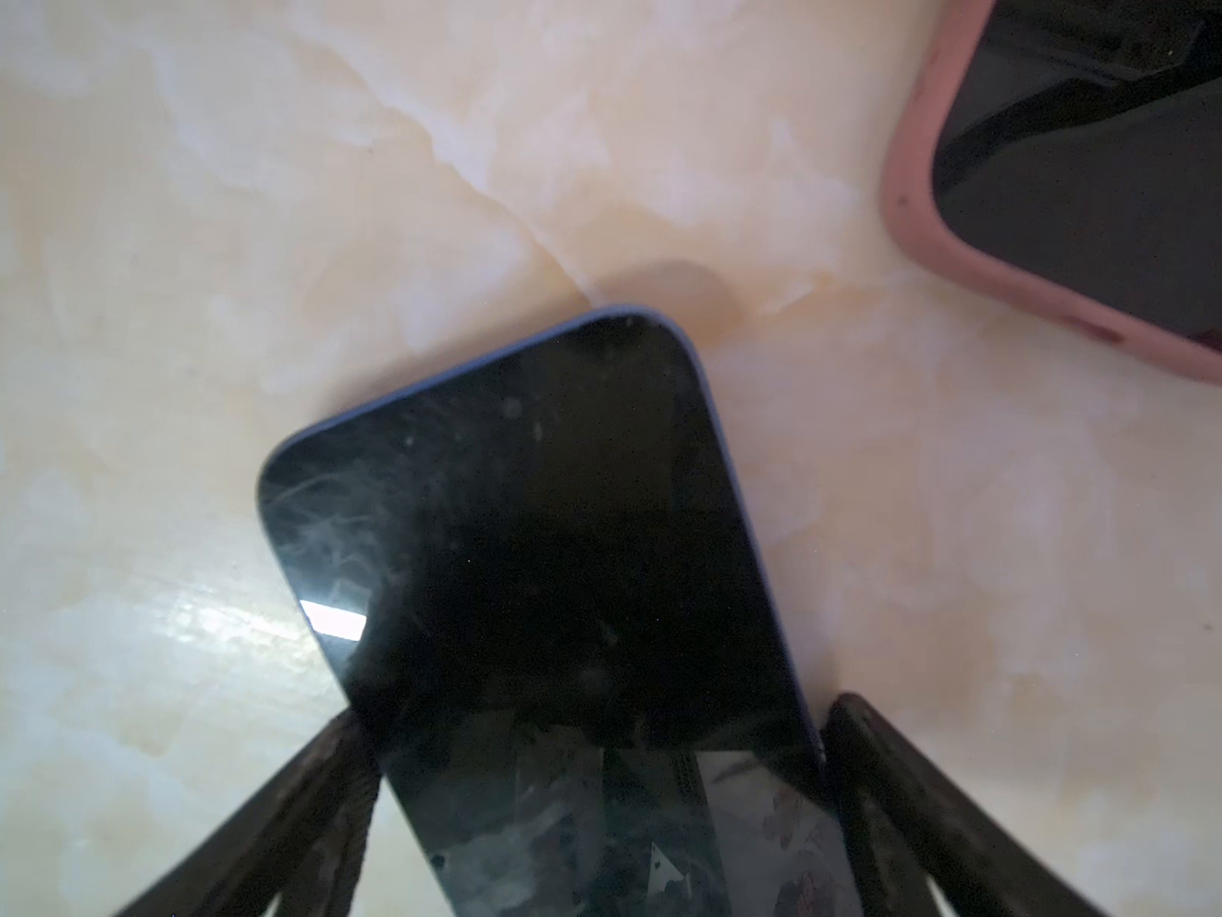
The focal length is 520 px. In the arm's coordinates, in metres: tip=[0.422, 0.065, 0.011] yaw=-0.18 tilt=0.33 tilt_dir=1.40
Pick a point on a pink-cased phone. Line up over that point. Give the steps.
Pink-cased phone: pixel (1161, 179)
Where the gripper would land: (593, 728)
Offset right in the image ≈ 0.080 m
Offset up in the image ≈ 0.087 m
Image right, in the arm's axes = (cos(yaw), sin(yaw)) = (cos(-0.18), sin(-0.18)) = (0.984, -0.179)
Image up, in the arm's axes = (-sin(yaw), cos(yaw)) = (0.179, 0.984)
Move = offset right * image right + offset up * image up = 0.080 * (0.984, -0.179) + 0.087 * (0.179, 0.984) = (0.094, 0.071) m
New position = tip + move = (0.422, 0.065) + (0.094, 0.071) = (0.516, 0.136) m
Distance to move = sqrt(0.094^2 + 0.071^2) = 0.118 m
Lined up to begin with (within 0.02 m)? 0.118 >= 0.02, so no
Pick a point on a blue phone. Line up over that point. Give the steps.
Blue phone: pixel (522, 538)
Where the gripper would land: (593, 728)
Offset right in the image ≈ -0.011 m
Offset up in the image ≈ 0.037 m
Image right, in the arm's axes = (cos(yaw), sin(yaw)) = (cos(-0.18), sin(-0.18)) = (0.984, -0.179)
Image up, in the arm's axes = (-sin(yaw), cos(yaw)) = (0.179, 0.984)
Move = offset right * image right + offset up * image up = -0.011 * (0.984, -0.179) + 0.037 * (0.179, 0.984) = (-0.004, 0.038) m
New position = tip + move = (0.422, 0.065) + (-0.004, 0.038) = (0.418, 0.103) m
Distance to move = sqrt((-0.004)^2 + 0.038^2) = 0.038 m
Lined up to begin with (within 0.02 m)? 0.038 >= 0.02, so no
